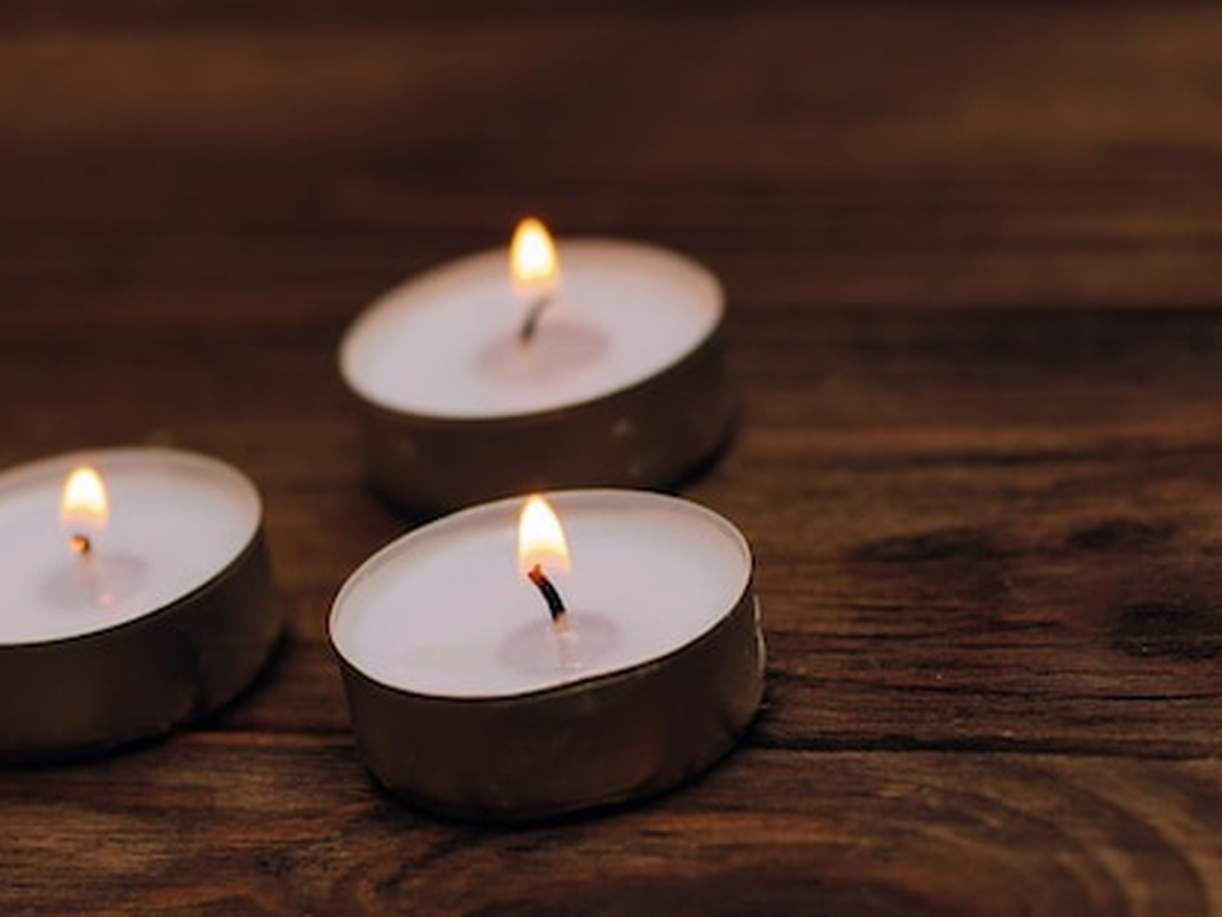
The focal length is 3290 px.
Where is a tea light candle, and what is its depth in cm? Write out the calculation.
Location: (550, 653)
Edges: (348, 689), (756, 618)
Span in the image = √((756 − 348)² + (689 − 618)²) = 414 px
Actual span ≈ 3.8 cm
Depth = focal length × actual span / span in the image = 3290 × 3.8 / 414 = 30.2 cm
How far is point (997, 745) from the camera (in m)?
0.299
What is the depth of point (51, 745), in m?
0.317
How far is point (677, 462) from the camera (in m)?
0.346
